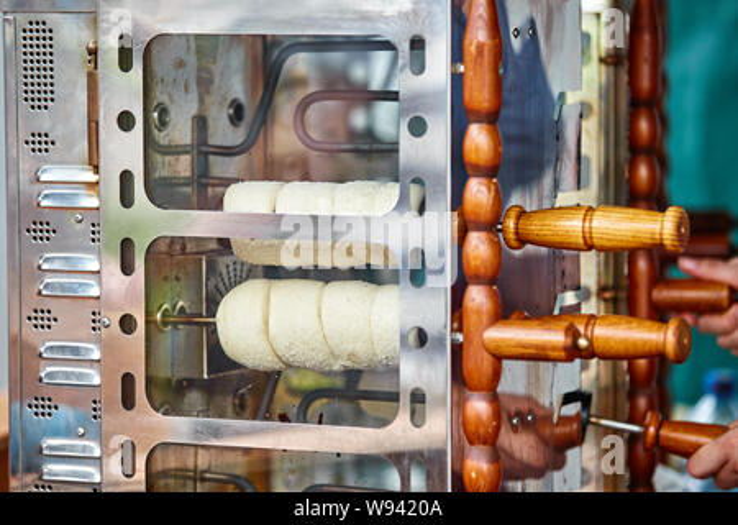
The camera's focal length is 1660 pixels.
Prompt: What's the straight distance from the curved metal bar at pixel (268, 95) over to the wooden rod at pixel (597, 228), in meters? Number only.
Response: 0.38

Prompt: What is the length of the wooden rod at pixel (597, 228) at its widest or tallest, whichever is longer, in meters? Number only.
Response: 0.17

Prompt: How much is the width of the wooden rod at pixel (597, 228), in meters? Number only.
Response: 0.04

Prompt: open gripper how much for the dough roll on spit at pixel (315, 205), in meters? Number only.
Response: 0.08

